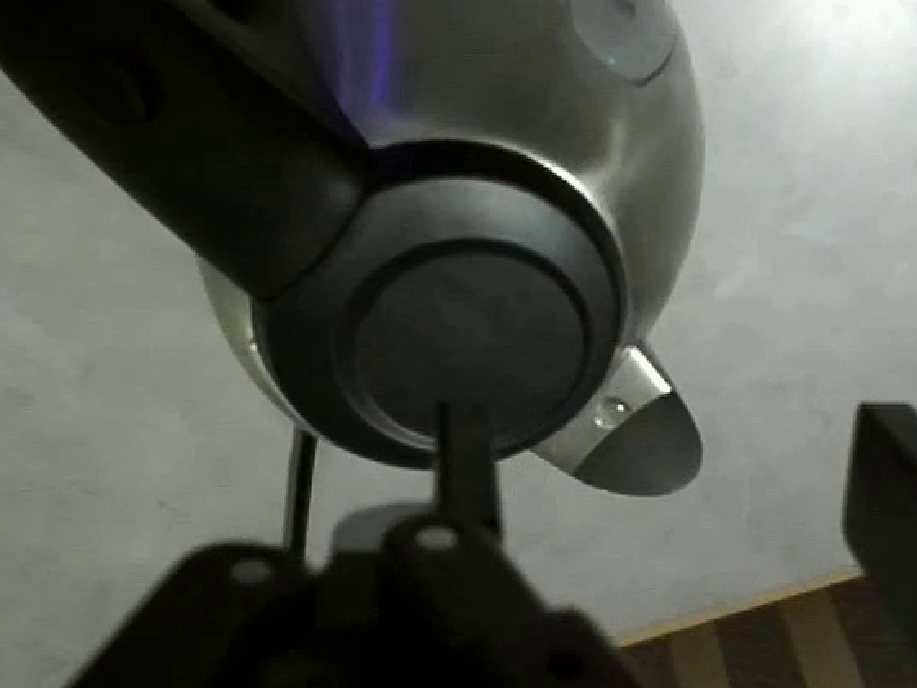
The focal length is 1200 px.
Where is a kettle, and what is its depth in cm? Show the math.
Position in the image: (402, 128)
Endpoints: (48, 116), (700, 183)
Span in pixels = sqrt((700 - 48)^2 + (183 - 116)^2) = 655 px
Actual span: about 14.7 cm
Distance = focal length * actual span / span in pixels = 1200 * 14.7 / 655 = 26.9 cm
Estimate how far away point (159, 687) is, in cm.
10.0
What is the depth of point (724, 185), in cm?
47.1
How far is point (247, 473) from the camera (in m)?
0.548
